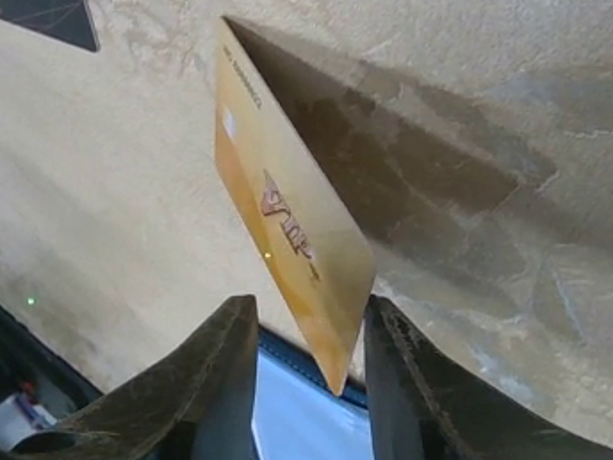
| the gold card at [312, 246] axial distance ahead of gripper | 1.6 centimetres |
